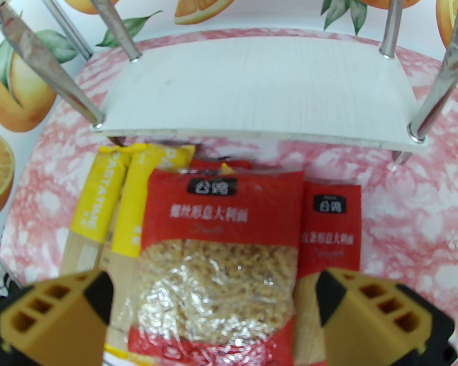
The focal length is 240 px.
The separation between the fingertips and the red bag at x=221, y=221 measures 13.0 cm.
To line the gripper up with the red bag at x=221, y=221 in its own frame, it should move 0.4 cm to the right and 5.5 cm down.
